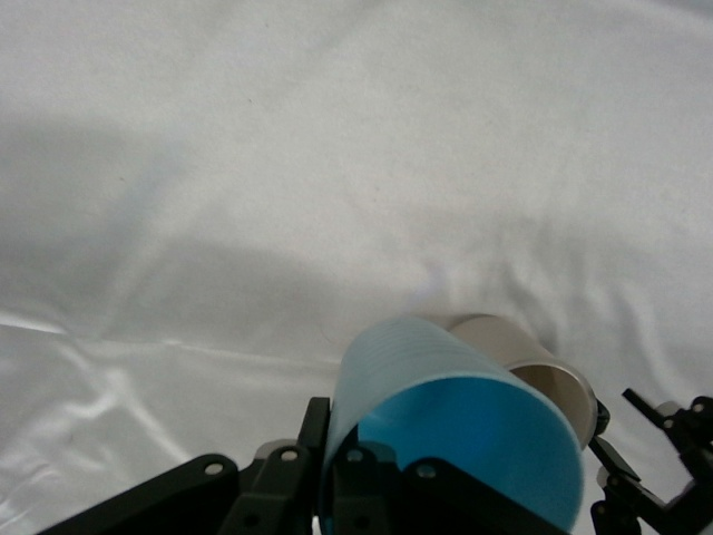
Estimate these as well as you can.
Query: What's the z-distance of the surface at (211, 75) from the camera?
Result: 281 millimeters
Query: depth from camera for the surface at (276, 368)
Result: 341 millimeters
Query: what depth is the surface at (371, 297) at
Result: 332 millimeters
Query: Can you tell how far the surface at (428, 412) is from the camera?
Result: 209 millimeters
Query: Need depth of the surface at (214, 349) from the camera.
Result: 332 millimeters
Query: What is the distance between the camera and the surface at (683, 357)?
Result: 370 millimeters
